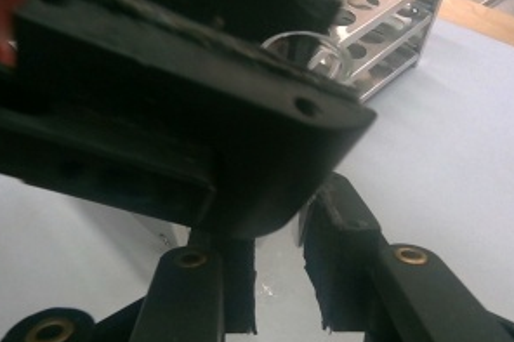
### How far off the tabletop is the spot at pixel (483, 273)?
0.000 m

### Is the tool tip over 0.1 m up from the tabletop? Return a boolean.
False

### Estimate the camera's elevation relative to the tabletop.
0.176 m

